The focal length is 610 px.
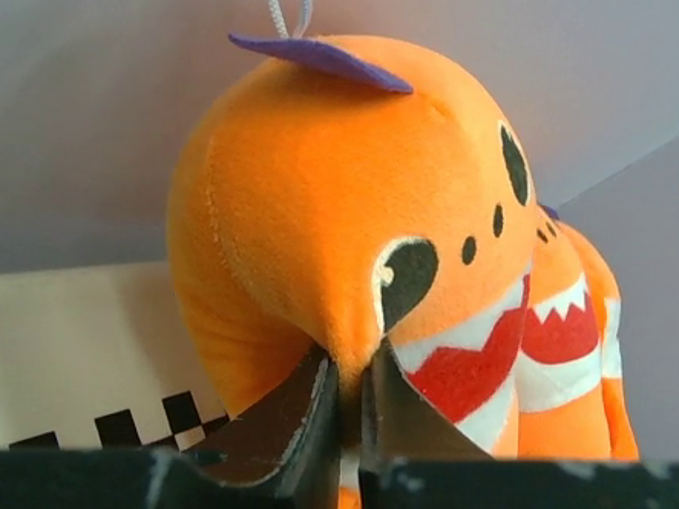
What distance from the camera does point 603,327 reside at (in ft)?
1.103

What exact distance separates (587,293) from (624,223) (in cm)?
26.8

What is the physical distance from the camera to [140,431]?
18.4 cm

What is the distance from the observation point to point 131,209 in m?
0.239

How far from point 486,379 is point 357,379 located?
6.2 centimetres

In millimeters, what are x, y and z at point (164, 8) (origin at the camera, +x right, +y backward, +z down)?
(-47, -168, -66)

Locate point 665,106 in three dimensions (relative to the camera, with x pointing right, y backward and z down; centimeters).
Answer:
(23.0, -41.1, -10.4)

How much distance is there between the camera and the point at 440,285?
0.139m

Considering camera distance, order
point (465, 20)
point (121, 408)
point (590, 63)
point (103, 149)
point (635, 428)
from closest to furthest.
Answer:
1. point (121, 408)
2. point (103, 149)
3. point (465, 20)
4. point (590, 63)
5. point (635, 428)

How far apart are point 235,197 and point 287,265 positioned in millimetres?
20

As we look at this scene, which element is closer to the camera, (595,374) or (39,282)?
(39,282)

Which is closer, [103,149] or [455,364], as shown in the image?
[455,364]

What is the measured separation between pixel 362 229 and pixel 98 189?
0.135 metres

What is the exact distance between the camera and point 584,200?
20.96 inches

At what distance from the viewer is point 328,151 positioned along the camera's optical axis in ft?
0.426

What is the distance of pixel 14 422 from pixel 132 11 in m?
0.112

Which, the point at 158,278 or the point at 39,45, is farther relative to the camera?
the point at 158,278

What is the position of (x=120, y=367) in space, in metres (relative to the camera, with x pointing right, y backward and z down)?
(-0.068, -0.190, 0.035)

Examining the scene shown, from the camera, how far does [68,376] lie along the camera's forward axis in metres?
0.176

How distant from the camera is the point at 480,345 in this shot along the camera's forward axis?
15.5 centimetres

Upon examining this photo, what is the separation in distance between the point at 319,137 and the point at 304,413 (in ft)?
0.207

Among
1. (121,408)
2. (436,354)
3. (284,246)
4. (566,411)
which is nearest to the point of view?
(284,246)

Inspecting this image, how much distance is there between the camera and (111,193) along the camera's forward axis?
0.748ft
